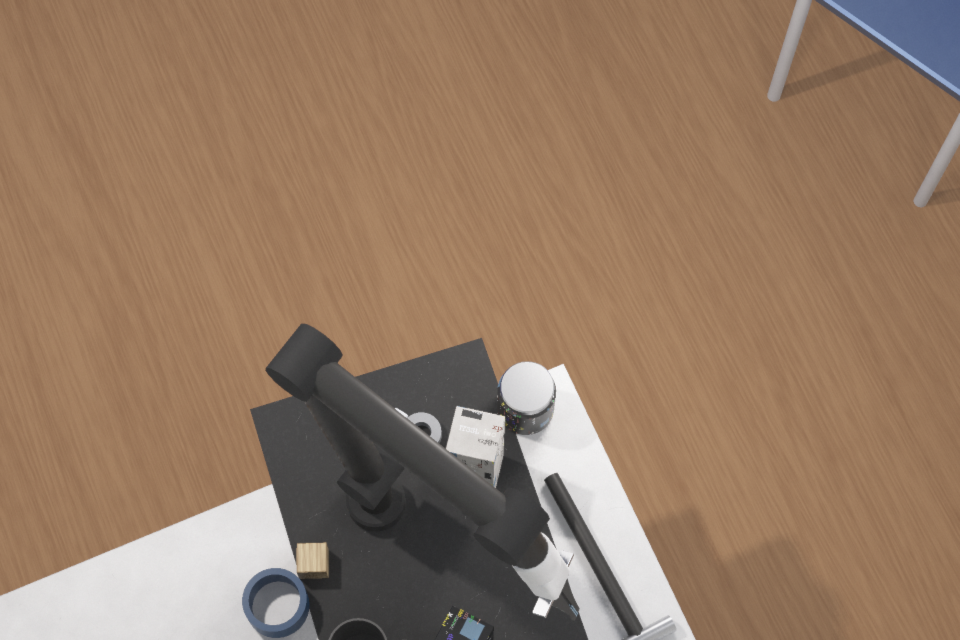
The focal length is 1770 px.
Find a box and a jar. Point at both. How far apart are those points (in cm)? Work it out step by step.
Box: at (478, 441), depth ~ 256.3 cm
Jar: at (526, 398), depth ~ 268.1 cm
Gap across the image ~ 9.2 cm
Depth gap = 268.1 - 256.3 = 11.8 cm
Distance = sqrt(gap across the image**2 + depth gap**2) = sqrt(9.2**2 + 11.8**2) = 15.0 cm
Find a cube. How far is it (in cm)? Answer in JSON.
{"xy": [312, 560], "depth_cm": 265.5}
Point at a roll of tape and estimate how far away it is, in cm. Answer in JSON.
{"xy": [265, 580], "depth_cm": 266.3}
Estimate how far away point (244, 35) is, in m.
3.821
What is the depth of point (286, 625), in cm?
261.6
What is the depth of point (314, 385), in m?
2.252
